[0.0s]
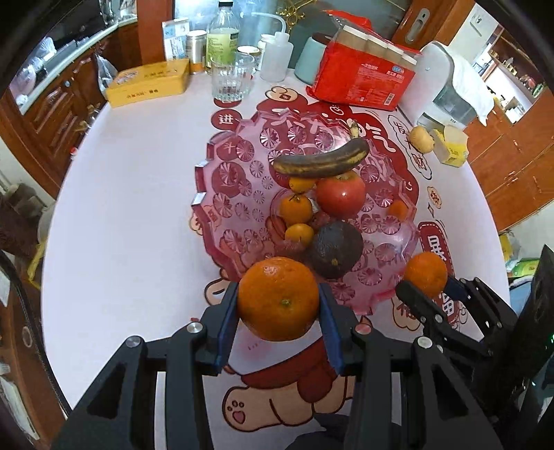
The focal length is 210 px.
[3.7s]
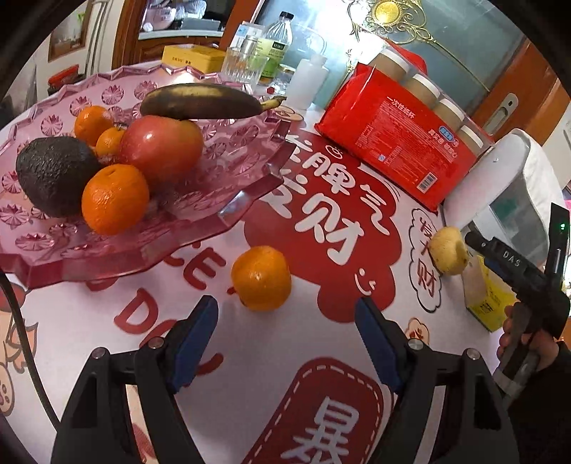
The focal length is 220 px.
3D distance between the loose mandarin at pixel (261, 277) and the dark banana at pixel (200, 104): 12.3 cm
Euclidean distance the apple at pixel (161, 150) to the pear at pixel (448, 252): 33.5 cm
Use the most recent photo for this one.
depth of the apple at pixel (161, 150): 11.5 cm
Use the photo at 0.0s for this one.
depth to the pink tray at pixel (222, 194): 22.2 cm
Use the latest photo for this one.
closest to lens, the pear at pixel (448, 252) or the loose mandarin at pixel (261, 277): the loose mandarin
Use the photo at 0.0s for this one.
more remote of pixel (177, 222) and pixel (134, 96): pixel (134, 96)
